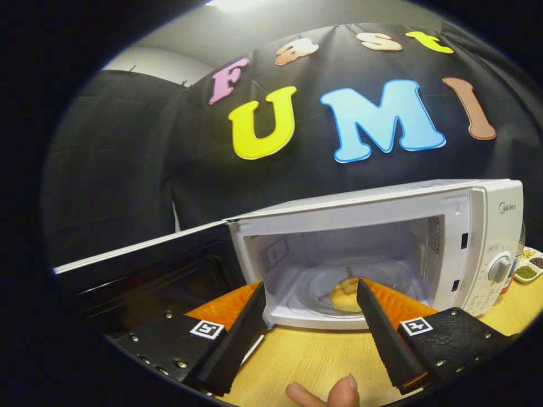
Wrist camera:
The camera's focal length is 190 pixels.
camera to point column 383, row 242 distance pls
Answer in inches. 14.0
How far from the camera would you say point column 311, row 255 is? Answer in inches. 17.0
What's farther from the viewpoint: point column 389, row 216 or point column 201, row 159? point column 201, row 159
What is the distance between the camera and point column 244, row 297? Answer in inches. 4.6
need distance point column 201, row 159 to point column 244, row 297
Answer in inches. 30.7
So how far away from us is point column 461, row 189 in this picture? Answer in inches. 4.2
